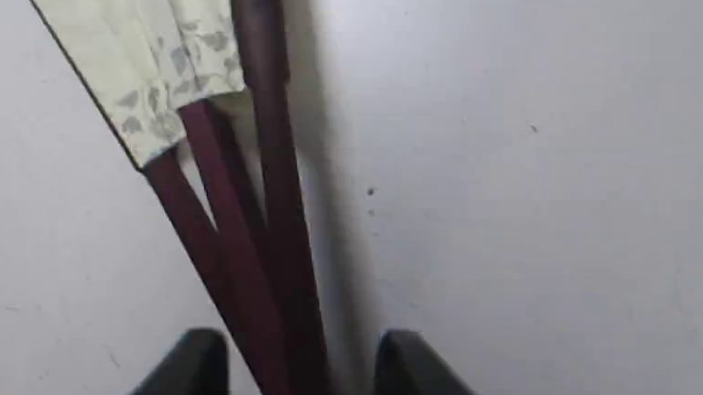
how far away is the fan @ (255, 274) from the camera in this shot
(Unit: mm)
221

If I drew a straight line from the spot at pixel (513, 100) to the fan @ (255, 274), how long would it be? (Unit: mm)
85

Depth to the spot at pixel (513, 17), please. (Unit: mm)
232

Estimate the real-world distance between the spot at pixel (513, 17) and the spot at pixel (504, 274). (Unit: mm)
71

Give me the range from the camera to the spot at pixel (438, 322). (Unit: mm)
227

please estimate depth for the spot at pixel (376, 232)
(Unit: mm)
235

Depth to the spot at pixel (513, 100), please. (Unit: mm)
229

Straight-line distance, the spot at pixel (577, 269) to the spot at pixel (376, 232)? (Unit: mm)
54

